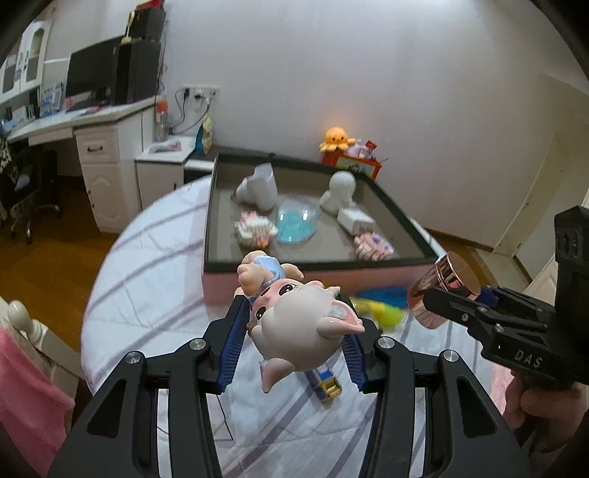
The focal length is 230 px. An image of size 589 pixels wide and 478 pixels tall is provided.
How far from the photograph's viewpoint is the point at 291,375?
0.538ft

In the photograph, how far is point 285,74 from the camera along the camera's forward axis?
105.1 centimetres

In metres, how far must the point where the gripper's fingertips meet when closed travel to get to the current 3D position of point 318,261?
0.07

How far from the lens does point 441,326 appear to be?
0.758 feet

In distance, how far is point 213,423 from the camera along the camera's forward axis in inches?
4.65

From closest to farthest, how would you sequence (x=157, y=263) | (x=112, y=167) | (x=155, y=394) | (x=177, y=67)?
(x=155, y=394)
(x=157, y=263)
(x=112, y=167)
(x=177, y=67)

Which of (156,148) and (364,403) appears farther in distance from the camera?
(156,148)

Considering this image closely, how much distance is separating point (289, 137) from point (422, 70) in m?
1.06

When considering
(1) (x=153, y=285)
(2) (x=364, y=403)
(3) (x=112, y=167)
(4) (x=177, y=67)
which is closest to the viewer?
(2) (x=364, y=403)

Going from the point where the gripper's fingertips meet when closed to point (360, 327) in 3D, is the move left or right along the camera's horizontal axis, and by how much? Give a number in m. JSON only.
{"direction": "right", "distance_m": 0.026}

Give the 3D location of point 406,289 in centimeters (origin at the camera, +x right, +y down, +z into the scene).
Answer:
(15.0, 6.1, 25.9)

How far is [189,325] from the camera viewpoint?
17.4cm

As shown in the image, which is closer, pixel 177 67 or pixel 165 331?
pixel 165 331

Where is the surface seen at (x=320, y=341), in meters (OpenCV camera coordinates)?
(0.012, 0.037, 0.079)

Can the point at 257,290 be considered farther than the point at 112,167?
No

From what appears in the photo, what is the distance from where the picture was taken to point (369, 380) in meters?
0.06

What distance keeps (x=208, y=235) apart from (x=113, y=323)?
0.12 meters

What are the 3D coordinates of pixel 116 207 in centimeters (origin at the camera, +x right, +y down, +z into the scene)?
(-94.2, -18.5, 96.5)

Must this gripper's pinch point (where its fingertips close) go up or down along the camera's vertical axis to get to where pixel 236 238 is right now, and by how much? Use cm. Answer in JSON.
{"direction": "up", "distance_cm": 3.9}

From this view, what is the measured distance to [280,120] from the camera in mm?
1243

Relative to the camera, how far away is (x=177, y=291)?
0.644 ft

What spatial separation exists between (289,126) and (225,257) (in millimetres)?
1262

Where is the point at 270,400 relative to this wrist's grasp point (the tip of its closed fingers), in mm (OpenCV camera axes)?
(-14, 87, 13)

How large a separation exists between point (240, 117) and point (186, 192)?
3.675ft

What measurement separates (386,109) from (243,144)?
0.96 meters

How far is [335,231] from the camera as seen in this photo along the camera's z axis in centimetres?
32.8

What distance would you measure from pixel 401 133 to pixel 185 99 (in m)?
1.42
